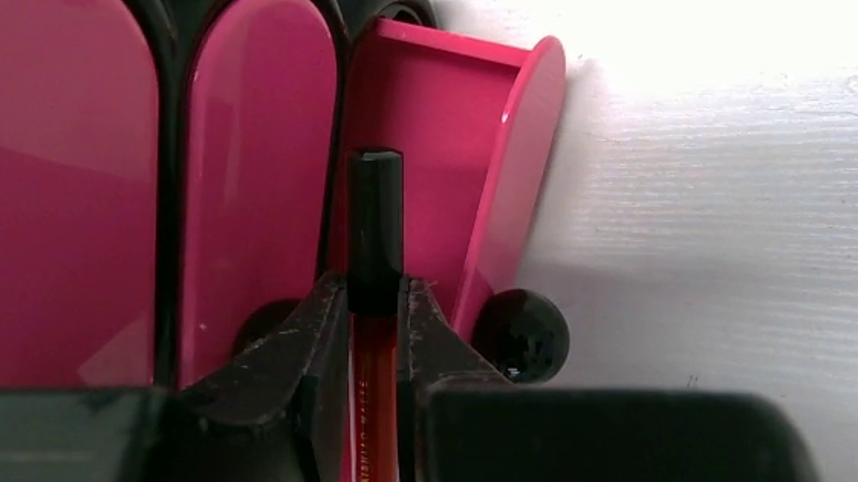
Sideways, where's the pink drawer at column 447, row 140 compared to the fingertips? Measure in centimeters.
2.2 cm to the right
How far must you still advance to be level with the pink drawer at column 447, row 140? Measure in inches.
around 2.8 in
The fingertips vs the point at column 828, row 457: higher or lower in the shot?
higher
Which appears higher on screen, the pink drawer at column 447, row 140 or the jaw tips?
the pink drawer at column 447, row 140
